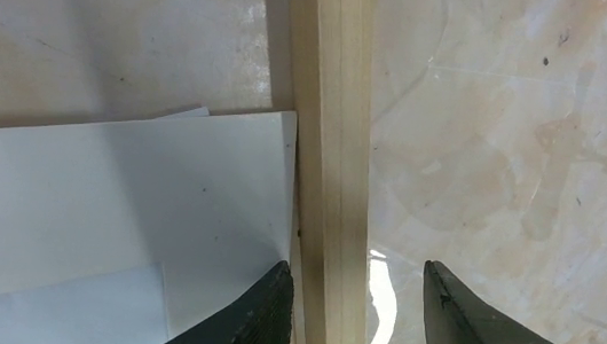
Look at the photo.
| camera depth of the point at [31, 63] | 0.108 meters |
| depth of the point at [228, 240] | 0.139 meters |
| the point at [523, 78] depth estimate | 0.174 meters |
| the point at [299, 192] depth estimate | 0.144 meters |
| sensor-to-point at [65, 188] distance | 0.116 meters |
